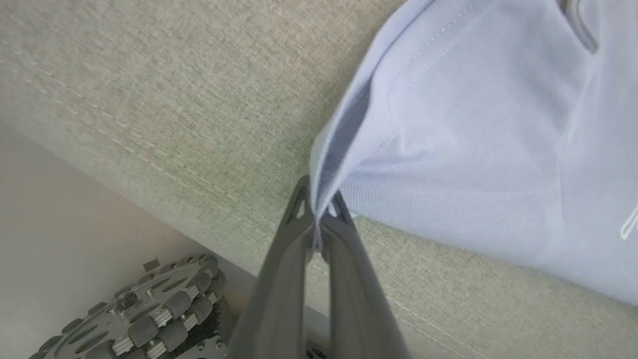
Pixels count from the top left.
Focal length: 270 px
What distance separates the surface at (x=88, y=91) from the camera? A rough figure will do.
9 centimetres
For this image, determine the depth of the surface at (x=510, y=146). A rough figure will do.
12 centimetres
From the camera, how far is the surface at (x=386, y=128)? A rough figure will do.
11 centimetres
